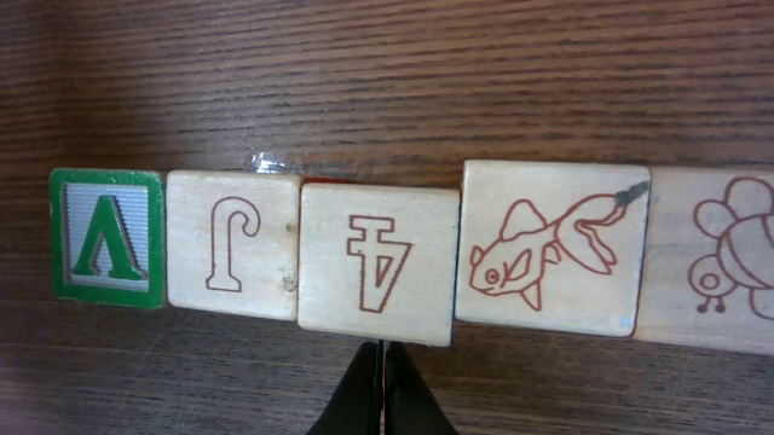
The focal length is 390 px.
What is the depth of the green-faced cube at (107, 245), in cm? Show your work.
Real size ≈ 2.9 cm
Edges: (107, 170), (107, 303)
Size in the image = 303 - 170 = 133 px
Depth = focal length * real size / size in the image = 390 * 2.9 / 133 = 8.5 cm
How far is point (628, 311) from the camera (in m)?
0.065
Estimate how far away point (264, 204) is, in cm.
7.7
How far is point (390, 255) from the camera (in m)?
0.073
